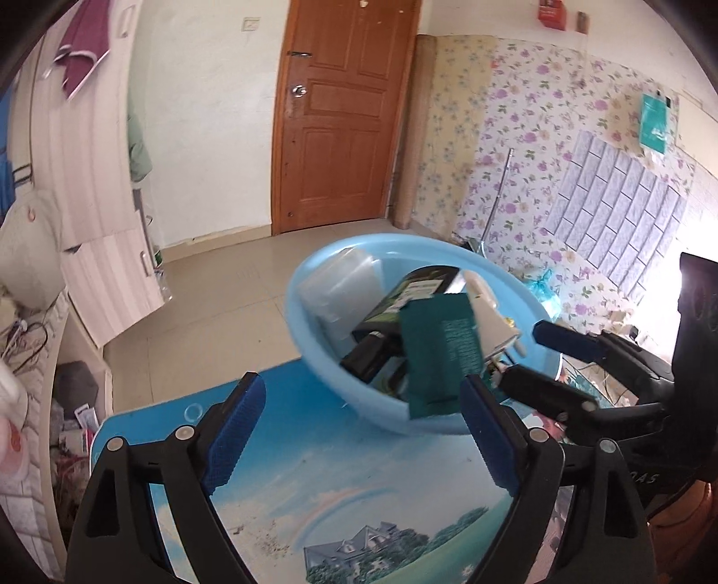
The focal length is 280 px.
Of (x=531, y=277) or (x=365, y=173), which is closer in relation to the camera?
(x=531, y=277)

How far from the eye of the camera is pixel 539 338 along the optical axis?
0.557 feet

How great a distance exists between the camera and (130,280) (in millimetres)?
690

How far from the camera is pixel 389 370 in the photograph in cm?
18.5

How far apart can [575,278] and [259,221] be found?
5.736 feet

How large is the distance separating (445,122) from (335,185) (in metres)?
0.819

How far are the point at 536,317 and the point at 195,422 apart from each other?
343mm

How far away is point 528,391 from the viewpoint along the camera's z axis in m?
0.115

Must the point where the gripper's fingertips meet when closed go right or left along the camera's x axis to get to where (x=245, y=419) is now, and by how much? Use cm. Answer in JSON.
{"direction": "left", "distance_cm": 4.1}

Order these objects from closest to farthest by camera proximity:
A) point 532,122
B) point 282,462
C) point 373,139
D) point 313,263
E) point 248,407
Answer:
1. point 248,407
2. point 282,462
3. point 313,263
4. point 532,122
5. point 373,139

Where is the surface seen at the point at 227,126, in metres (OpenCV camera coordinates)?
(-0.662, -0.863, 1.049)

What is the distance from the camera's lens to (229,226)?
1.401m

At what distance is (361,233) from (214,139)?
1.077m

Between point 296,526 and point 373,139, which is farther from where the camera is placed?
point 373,139

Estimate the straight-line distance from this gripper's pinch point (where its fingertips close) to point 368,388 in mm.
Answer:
25

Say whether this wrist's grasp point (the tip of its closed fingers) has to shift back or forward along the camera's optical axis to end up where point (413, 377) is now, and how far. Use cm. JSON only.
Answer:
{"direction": "forward", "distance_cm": 2.3}

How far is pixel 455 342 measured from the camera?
0.509 ft

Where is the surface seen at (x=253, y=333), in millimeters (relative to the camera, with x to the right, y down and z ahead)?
(-409, 122, 990)

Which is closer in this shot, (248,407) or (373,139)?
(248,407)

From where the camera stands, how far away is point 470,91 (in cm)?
116.8

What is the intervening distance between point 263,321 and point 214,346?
22.2 cm

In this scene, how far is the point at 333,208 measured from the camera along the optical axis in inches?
68.14

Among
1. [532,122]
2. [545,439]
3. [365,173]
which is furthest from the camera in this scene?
[365,173]

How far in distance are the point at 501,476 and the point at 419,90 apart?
1.941 m

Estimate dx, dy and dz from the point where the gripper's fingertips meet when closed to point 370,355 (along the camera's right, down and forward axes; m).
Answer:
(0.007, -0.001, 0.042)

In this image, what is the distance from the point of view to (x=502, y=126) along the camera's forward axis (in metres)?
1.125

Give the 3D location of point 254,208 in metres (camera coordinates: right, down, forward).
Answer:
(-0.605, -0.527, 1.427)
